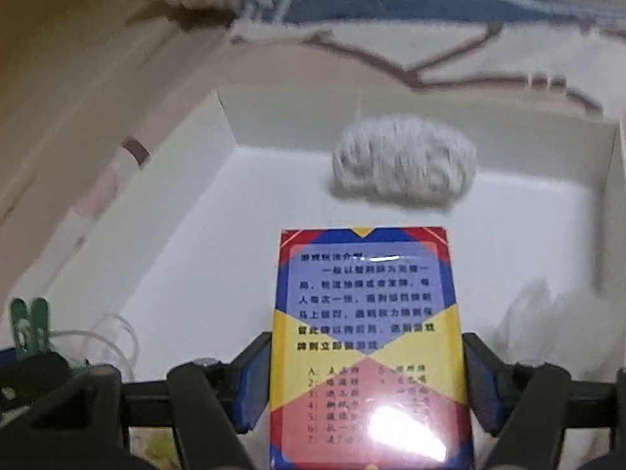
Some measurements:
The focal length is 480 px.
<question>Would a ruler show the white cotton puff at [392, 157] as wider than 2 centimeters?
Options: Yes | No</question>
<answer>Yes</answer>
<question>What is the length of the white cotton puff at [392, 157] at its widest or tallest, whichever is longer?
Options: 14 centimeters | 8 centimeters</question>
<answer>8 centimeters</answer>
<question>Compute the norm of the vector from the white cotton puff at [392, 157] to the colourful card box at [367, 371].
Options: 15 centimeters | 31 centimeters</question>
<answer>15 centimeters</answer>
<question>Which one is more distant from the lens: the colourful card box or the white cotton puff at [392, 157]?
Options: the colourful card box | the white cotton puff</question>
<answer>the white cotton puff</answer>
